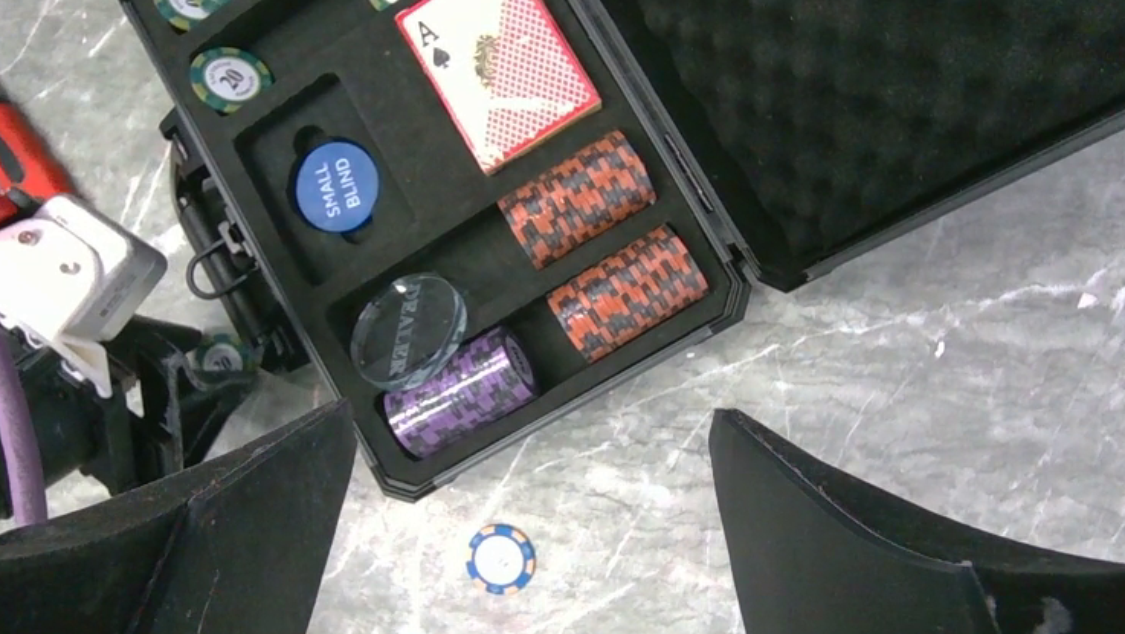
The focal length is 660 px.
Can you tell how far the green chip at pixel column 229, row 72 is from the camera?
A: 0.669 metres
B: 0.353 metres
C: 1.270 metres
B

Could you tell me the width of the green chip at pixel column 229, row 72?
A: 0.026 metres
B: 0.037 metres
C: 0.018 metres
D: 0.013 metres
B

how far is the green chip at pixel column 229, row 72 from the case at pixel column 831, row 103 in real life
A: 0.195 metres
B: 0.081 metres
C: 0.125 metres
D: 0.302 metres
D

